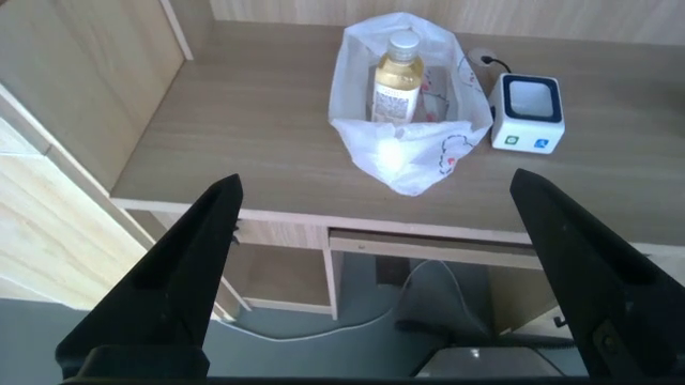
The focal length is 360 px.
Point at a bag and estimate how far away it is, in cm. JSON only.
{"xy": [408, 154], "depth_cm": 45.8}
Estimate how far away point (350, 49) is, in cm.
59.4
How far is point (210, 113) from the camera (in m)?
0.62
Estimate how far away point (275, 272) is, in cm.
111.2
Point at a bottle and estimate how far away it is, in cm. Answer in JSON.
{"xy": [400, 65], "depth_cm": 45.6}
